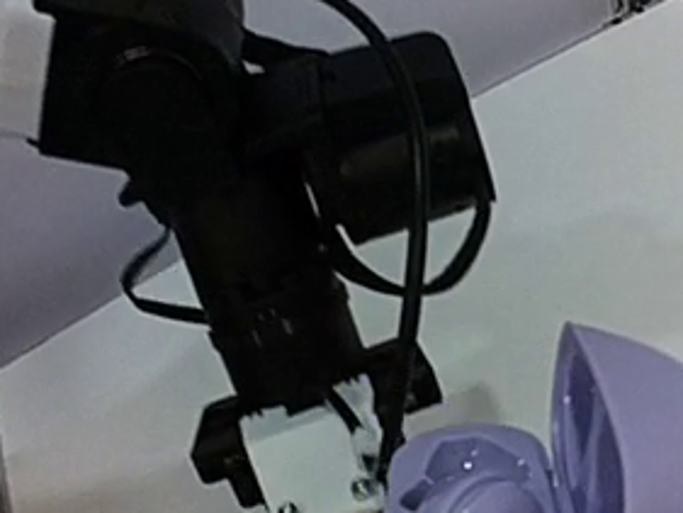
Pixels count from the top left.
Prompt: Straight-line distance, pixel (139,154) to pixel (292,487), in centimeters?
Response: approx 12.4 centimeters

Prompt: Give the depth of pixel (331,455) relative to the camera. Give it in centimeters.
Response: 28.4 centimeters or so.

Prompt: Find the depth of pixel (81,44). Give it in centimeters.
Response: Pixel (81,44) sits about 25.5 centimeters away.

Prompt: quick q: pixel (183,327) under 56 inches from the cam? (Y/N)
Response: Y.

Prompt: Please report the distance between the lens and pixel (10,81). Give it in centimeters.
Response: Estimated at 25.9 centimeters.

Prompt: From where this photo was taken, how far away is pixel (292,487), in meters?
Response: 0.270 meters from the camera.

